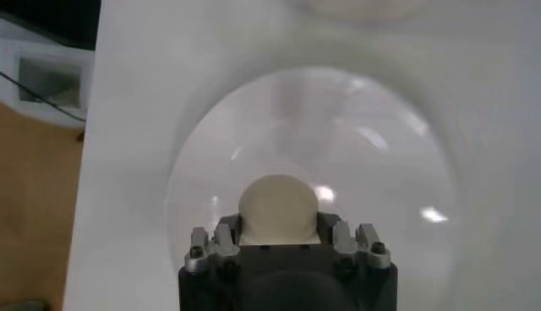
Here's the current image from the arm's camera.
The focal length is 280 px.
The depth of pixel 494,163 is 34 cm.
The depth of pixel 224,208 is 31 cm.
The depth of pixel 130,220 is 30 cm.
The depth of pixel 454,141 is 33 cm.
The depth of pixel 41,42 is 77 cm.
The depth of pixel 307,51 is 32 cm.
